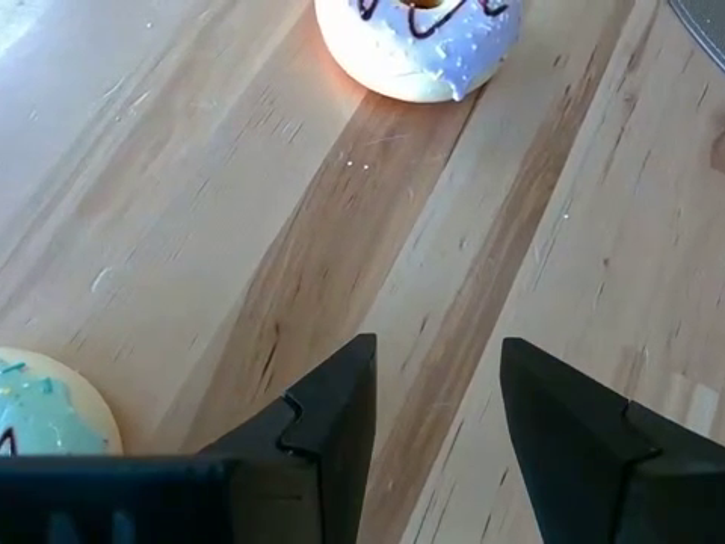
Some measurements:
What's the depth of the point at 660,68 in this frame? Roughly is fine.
Maybe 22 centimeters.
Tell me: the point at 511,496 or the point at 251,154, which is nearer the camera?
The point at 511,496 sits closer.
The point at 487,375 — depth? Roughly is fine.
Around 18 centimeters.
